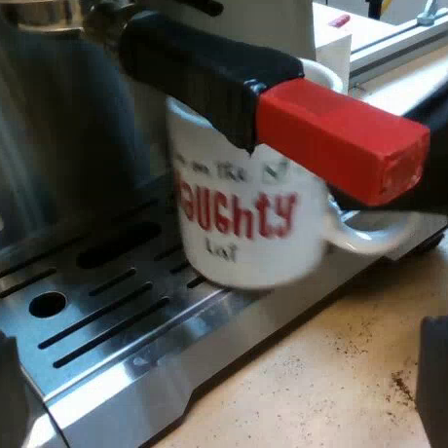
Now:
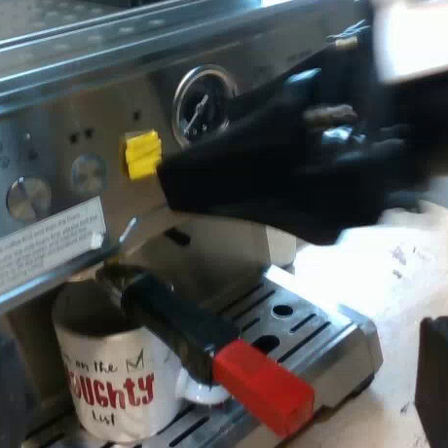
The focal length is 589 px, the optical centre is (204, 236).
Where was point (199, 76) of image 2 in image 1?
out of view
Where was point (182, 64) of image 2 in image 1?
out of view
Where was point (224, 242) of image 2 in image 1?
hidden
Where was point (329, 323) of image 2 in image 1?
hidden
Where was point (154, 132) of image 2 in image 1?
out of view
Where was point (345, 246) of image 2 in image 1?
[403, 101]
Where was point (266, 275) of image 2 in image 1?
hidden
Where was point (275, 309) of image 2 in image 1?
hidden
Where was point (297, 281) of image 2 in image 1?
hidden
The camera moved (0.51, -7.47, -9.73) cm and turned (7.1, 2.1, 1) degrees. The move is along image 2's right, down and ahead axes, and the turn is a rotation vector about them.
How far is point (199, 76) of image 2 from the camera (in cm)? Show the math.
Same point in image 1: out of view, so can't triangulate
Estimated depth ≈ 29.8 cm
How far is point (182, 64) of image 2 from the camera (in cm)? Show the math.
Same point in image 1: out of view, so can't triangulate
Estimated depth ≈ 28.8 cm
